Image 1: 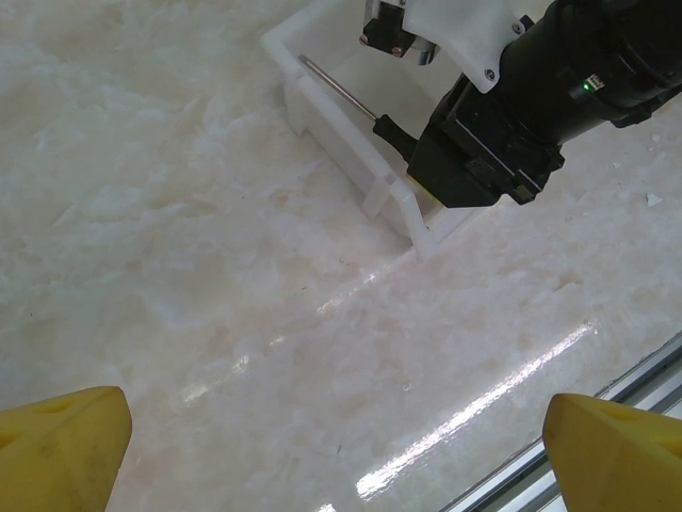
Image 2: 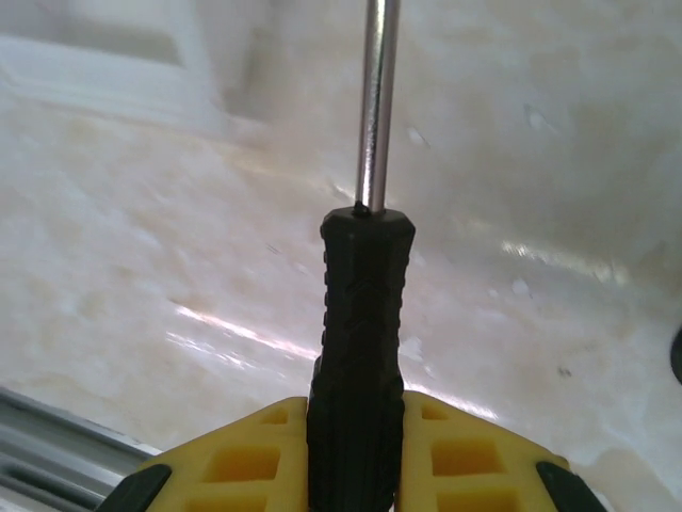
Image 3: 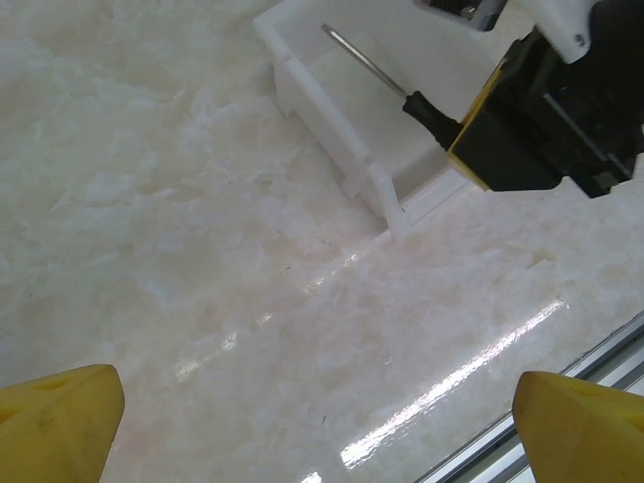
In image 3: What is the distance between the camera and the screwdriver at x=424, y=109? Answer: 10 in
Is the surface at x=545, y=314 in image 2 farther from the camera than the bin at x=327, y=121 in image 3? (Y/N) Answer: N
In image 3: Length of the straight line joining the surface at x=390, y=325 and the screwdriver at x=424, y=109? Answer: 7 in
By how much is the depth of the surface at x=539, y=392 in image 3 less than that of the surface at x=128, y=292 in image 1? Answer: 9 in
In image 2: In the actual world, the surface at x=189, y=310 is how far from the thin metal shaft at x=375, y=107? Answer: 7 in
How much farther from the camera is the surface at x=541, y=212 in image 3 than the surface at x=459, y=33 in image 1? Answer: 6 in
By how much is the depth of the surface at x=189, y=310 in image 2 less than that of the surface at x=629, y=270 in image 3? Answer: 5 in
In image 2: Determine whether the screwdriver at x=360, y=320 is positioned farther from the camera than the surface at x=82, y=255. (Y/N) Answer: N
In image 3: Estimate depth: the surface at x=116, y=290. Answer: 12 in
